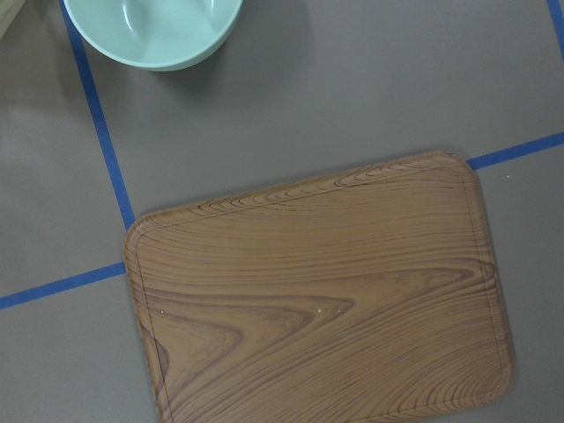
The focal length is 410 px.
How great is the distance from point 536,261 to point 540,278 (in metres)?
0.016

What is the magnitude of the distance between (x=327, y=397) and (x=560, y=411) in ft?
0.658

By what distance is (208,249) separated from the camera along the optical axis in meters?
0.340

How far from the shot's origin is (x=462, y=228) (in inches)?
13.27

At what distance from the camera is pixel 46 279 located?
34.9cm

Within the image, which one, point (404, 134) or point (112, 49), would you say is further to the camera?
point (404, 134)

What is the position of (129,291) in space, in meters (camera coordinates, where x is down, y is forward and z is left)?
(0.066, 0.348, 0.130)

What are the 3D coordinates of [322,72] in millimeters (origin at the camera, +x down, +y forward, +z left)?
(-121, 351, -34)

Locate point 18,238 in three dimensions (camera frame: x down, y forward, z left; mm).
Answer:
(21, 349, 225)

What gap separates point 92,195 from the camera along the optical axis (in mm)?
350

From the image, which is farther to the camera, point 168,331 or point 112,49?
point 168,331

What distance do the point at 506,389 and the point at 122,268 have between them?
0.341 m

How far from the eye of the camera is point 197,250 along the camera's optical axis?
0.341 meters

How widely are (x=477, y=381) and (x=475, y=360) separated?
1.8cm

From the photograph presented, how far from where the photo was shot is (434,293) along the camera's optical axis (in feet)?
1.112

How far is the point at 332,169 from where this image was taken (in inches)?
13.77

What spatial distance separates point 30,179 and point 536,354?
1.500 ft

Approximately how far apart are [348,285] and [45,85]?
0.308 metres

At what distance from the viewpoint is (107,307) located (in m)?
0.348

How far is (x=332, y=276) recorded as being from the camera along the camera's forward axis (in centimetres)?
33.7

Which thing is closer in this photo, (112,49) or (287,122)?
(112,49)
